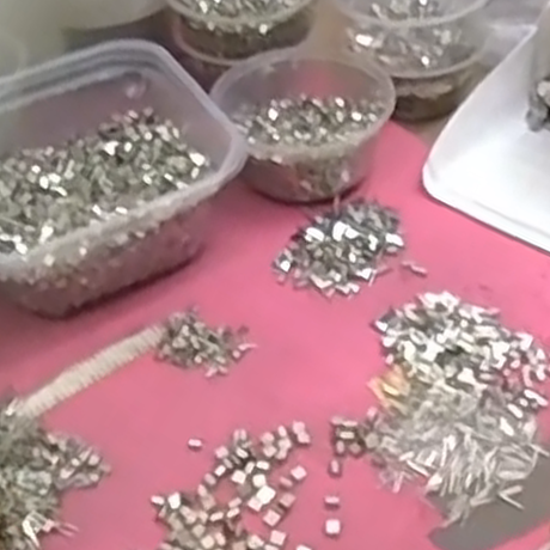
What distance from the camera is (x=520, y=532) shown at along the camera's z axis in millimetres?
432

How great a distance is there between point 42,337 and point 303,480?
0.575 ft

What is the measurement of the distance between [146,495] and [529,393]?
0.646 ft

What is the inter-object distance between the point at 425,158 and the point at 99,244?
0.22 m

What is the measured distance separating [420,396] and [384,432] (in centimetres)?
2.8

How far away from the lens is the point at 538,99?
2.075 ft

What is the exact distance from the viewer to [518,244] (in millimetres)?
559

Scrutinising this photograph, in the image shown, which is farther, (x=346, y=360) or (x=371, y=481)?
(x=346, y=360)

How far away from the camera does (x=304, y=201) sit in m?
0.59

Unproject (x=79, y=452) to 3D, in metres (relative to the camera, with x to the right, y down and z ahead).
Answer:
(-0.098, 0.088, 0.475)

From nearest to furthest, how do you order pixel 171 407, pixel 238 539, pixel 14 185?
1. pixel 238 539
2. pixel 171 407
3. pixel 14 185

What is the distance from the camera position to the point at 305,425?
47.8 centimetres

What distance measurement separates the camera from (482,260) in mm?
552

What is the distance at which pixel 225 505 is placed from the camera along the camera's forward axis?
450 millimetres

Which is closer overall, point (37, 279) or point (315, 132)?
point (37, 279)

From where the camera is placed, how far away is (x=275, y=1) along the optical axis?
63.6cm

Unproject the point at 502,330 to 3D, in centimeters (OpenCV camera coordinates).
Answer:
(12.2, 2.9, 50.7)

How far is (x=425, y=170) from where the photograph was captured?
59.8cm

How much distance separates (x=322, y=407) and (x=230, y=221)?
151 millimetres

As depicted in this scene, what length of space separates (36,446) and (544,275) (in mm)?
294

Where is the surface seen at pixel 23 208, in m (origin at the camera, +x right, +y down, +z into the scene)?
(-0.157, -0.041, 0.581)

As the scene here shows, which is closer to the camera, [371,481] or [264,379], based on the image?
[371,481]

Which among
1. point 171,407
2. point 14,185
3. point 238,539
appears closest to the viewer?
point 238,539
